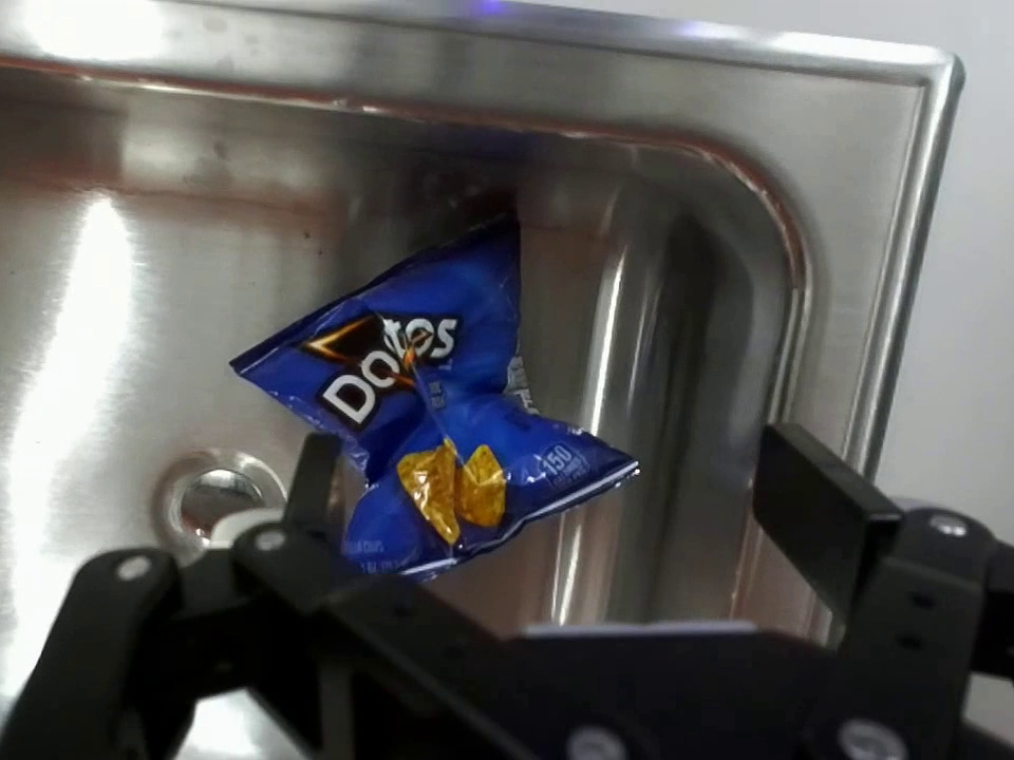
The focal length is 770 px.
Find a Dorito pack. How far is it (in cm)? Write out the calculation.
Location: (450, 422)
Edge pixels: (368, 284), (502, 544)
Span in the image = √((502 − 368)² + (544 − 284)²) = 292 px
Real span ≈ 11.8 cm
Depth = focal length × real span / span in the image = 770 × 11.8 / 292 = 31.1 cm
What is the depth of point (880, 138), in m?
0.231
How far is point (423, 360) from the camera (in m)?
0.307
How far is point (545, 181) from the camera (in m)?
0.334
